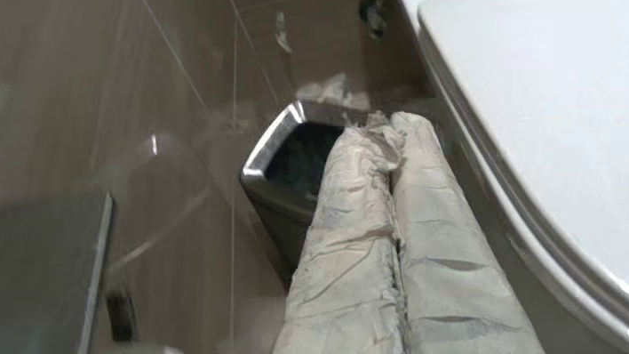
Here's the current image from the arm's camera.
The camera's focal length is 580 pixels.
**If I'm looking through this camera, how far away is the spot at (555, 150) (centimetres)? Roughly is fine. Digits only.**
50

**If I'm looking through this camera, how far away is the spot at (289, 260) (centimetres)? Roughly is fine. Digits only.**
89

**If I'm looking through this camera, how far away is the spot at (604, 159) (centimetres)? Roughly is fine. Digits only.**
49

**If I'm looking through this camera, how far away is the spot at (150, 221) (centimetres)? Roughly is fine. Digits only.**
53

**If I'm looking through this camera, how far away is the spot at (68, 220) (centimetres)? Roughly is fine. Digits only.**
25

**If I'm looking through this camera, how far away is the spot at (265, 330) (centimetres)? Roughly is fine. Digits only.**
80

